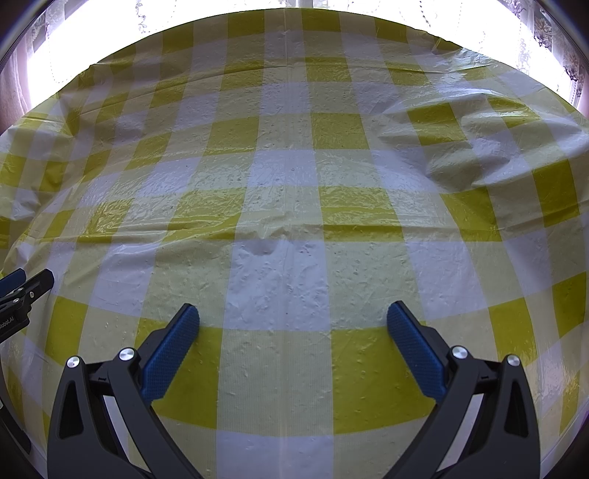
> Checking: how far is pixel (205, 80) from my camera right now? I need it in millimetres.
Somewhere near 241 millimetres.
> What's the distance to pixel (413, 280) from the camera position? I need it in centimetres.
Maybe 12.7 centimetres.
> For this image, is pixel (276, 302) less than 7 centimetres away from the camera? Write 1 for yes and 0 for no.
0
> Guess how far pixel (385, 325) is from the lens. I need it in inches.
About 4.4 inches from the camera.
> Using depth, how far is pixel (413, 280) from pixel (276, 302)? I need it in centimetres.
It comes to 8.3 centimetres.
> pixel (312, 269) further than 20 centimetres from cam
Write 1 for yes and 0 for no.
0
